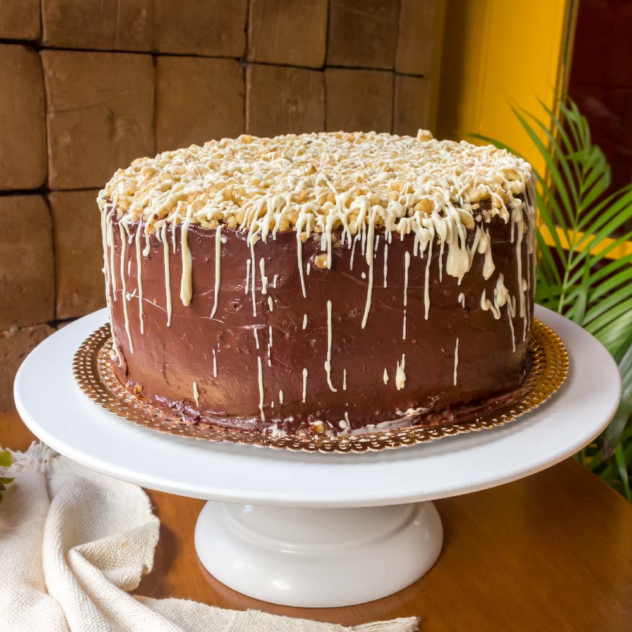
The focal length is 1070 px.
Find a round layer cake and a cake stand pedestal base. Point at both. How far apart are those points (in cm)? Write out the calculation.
Round layer cake: pixel (322, 279), depth ≈ 54.2 cm
Cake stand pedestal base: pixel (318, 550), depth ≈ 59.5 cm
Offset in the image plane ≈ 14.9 cm
Depth offset = 59.5 − 54.2 = 5.3 cm
Total distance = √(offset in the image plane² + depth offset²) = √(14.9² + 5.3²) = 15.8 cm
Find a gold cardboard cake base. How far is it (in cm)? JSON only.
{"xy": [380, 440], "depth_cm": 54.9}
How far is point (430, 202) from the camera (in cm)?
55.2
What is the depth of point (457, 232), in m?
0.548
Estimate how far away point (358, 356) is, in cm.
55.5
